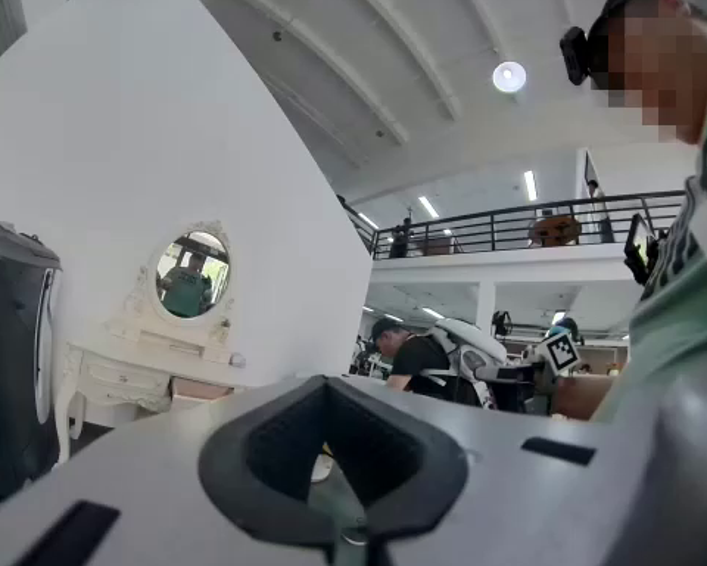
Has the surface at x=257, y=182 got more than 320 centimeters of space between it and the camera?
No
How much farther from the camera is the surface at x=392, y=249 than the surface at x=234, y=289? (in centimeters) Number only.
354
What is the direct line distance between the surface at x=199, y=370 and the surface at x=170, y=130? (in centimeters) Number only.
156
